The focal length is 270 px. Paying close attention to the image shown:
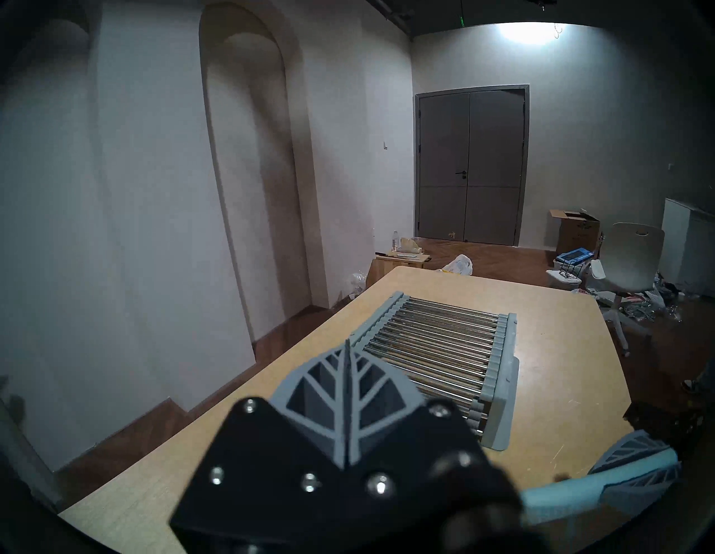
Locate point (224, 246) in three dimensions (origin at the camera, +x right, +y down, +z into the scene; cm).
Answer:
(-66.1, -15.2, 139.8)

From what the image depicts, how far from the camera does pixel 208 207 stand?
4.240 feet

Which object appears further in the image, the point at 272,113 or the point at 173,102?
the point at 272,113

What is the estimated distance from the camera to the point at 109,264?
108.4 cm

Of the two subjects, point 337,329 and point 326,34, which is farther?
point 326,34

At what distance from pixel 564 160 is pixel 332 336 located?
3982 millimetres

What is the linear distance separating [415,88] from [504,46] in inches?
52.73

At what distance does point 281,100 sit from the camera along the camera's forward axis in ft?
5.888

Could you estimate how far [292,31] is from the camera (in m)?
1.552

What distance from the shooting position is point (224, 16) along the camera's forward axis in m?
1.293

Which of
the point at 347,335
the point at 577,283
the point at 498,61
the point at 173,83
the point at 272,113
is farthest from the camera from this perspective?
the point at 498,61

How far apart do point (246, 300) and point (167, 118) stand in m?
1.141

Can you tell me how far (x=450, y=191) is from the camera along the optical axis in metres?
3.885

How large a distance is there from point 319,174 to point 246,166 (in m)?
0.531

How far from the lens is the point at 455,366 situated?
13.71 inches

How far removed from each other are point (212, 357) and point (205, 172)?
3.134ft

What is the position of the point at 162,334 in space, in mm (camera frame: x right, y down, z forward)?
(-868, 273, 1171)

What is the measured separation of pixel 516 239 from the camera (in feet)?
11.827

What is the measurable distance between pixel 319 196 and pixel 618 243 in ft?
6.459

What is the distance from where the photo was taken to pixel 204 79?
1.313m

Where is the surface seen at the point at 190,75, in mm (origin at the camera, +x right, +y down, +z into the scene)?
(-742, -927, 1081)

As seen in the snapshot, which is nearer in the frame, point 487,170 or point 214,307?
point 214,307

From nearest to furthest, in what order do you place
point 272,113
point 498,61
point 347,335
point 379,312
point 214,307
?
point 379,312 < point 347,335 < point 214,307 < point 272,113 < point 498,61
